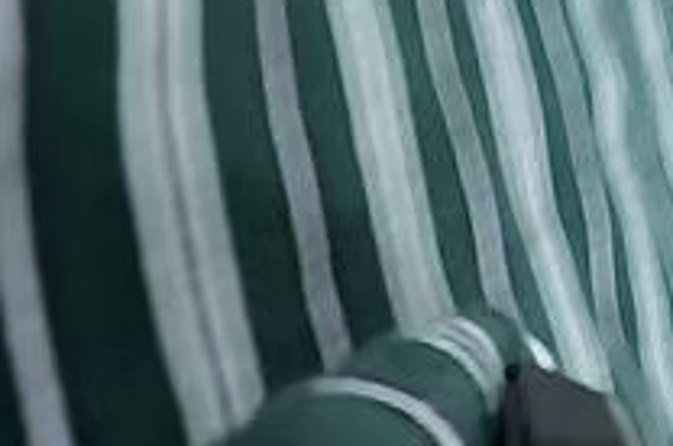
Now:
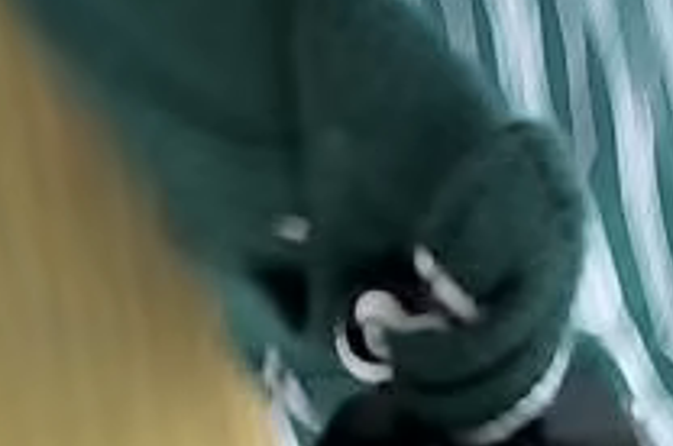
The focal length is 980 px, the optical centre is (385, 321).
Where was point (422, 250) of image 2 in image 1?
moved
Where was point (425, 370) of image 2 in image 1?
moved
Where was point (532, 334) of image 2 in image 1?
moved
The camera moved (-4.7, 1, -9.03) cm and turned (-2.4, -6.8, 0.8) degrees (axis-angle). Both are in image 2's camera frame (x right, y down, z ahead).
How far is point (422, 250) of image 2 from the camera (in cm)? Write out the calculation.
Same point in image 1: it moved, so can't triangulate
Estimated depth ~ 8.0 cm
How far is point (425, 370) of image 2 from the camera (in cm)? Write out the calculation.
Same point in image 1: it moved, so can't triangulate
Estimated depth ~ 7.7 cm
